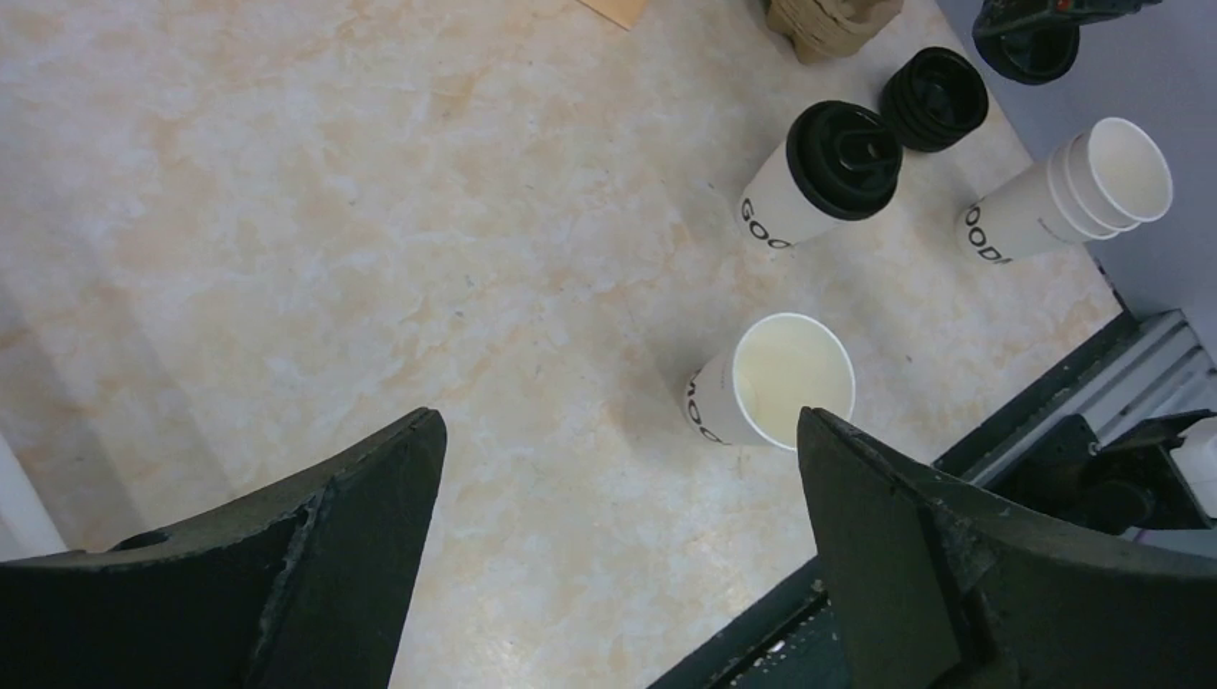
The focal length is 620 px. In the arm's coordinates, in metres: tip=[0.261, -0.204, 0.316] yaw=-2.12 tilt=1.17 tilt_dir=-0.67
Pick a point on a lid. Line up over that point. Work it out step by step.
Lid: pixel (843, 147)
Spot straight below the gripper: (496, 491)
Error right in the picture ≈ 0.209 m
Error up in the picture ≈ 0.227 m
Picture right, in the arm's axes = (cos(yaw), sin(yaw)) = (cos(-2.12), sin(-2.12)) = (-0.522, -0.853)
Picture up, in the arm's axes = (-sin(yaw), cos(yaw)) = (0.853, -0.522)
Move = error right × picture right + error up × picture up = 0.209 × (-0.522, -0.853) + 0.227 × (0.853, -0.522) = (0.085, -0.297) m
Target = tip + move = (0.261, -0.204) + (0.085, -0.297) = (0.346, -0.501) m
Distance to move = √(0.085² + (-0.297)²) = 0.309 m
Already lined up (within 0.02 m)? 0.309 ≥ 0.02, so no
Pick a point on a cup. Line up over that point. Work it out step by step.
Cup: pixel (784, 372)
Spot straight below the gripper: (496, 491)
Error right in the picture ≈ 0.193 m
Error up in the picture ≈ 0.083 m
Picture right, in the arm's axes = (cos(yaw), sin(yaw)) = (cos(-2.12), sin(-2.12)) = (-0.522, -0.853)
Picture up, in the arm's axes = (-sin(yaw), cos(yaw)) = (0.853, -0.522)
Move = error right × picture right + error up × picture up = 0.193 × (-0.522, -0.853) + 0.083 × (0.853, -0.522) = (-0.030, -0.208) m
Target = tip + move = (0.261, -0.204) + (-0.030, -0.208) = (0.231, -0.412) m
Distance to move = √((-0.030)² + (-0.208)²) = 0.210 m
Already lined up (within 0.02 m)? 0.210 ≥ 0.02, so no
